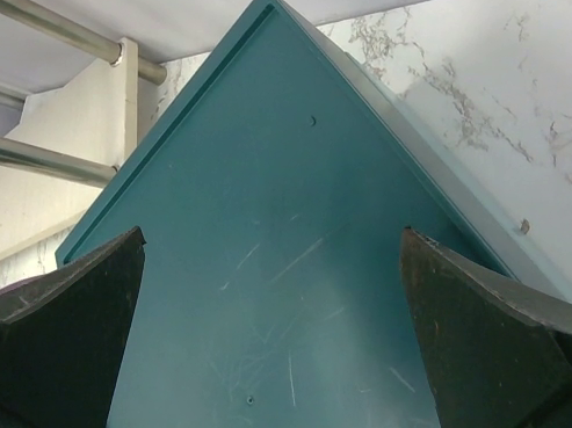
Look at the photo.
**Are my fingertips within 3 centimeters of the teal drawer box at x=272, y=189?
1) No 2) Yes**
1

